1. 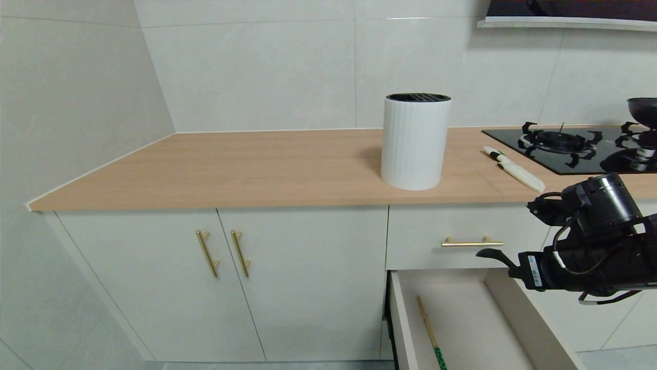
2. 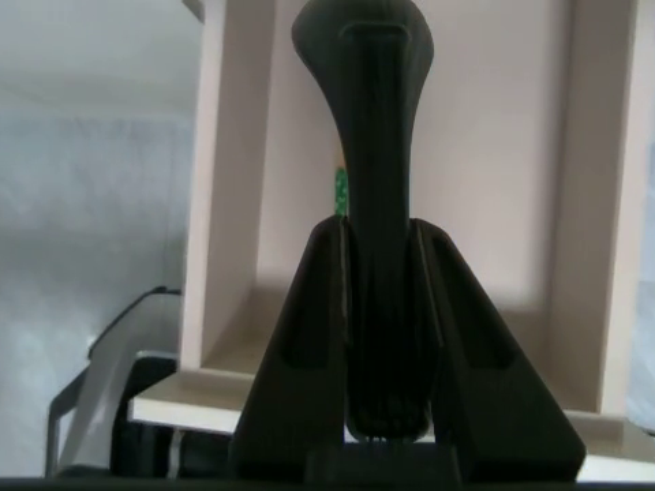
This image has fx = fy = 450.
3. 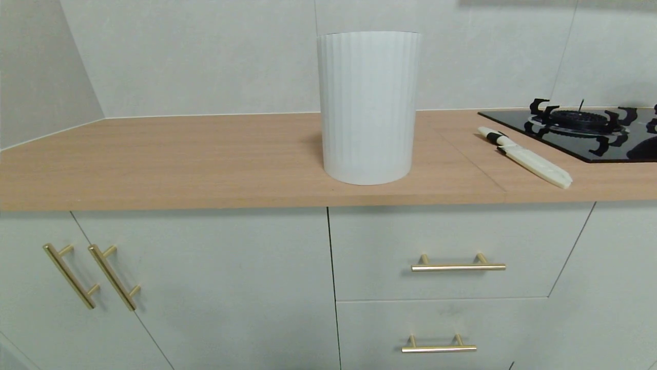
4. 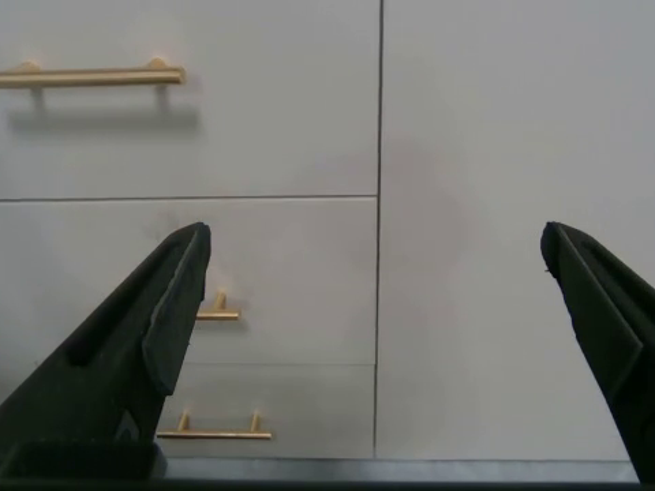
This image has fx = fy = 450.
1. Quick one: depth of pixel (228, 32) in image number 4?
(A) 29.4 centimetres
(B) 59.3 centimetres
A
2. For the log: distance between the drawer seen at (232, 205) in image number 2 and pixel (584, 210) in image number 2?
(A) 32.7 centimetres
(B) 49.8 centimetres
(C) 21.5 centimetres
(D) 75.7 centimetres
A
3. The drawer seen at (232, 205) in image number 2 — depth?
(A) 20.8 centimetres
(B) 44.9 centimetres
B
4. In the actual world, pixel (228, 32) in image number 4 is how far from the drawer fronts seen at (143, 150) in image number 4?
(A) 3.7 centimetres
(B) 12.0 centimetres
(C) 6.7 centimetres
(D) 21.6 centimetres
B
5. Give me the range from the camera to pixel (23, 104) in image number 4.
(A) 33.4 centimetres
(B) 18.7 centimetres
A
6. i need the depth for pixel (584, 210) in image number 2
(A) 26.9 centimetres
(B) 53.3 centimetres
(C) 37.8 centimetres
C
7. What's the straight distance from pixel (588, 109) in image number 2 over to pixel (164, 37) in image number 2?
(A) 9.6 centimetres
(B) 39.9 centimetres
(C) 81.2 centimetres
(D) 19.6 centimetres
B
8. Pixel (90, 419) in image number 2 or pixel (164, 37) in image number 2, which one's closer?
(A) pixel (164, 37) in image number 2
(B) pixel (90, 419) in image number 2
A
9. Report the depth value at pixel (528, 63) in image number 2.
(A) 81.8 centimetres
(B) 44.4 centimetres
B
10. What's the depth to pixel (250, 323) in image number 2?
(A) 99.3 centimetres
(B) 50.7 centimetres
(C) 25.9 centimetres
B
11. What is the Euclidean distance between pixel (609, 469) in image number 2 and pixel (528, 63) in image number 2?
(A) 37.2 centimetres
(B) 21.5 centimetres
A
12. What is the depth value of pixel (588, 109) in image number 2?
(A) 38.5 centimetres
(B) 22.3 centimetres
A
